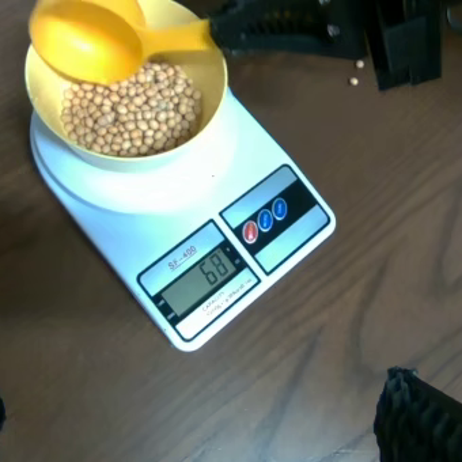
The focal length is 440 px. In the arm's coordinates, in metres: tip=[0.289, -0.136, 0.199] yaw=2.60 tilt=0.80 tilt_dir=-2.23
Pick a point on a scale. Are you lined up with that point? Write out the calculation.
Scale: at (122, 216)
Spot straight below the gripper: (155, 400)
Error right in the image ~ -0.027 m
Error up in the image ~ 0.116 m
Image right, in the arm's axes = (cos(yaw), sin(yaw)) = (cos(2.60), sin(2.60)) = (-0.857, 0.516)
Image up, in the arm's axes = (-sin(yaw), cos(yaw)) = (-0.516, -0.857)
Move = error right * image right + error up * image up = -0.027 * (-0.857, 0.516) + 0.116 * (-0.516, -0.857) = (-0.037, -0.113) m
Target = tip + move = (0.289, -0.136) + (-0.037, -0.113) = (0.252, -0.249) m
Distance to move = sqrt((-0.037)**2 + (-0.113)**2) = 0.119 m
Lined up (within 0.02 m)? 0.119 >= 0.02, so no
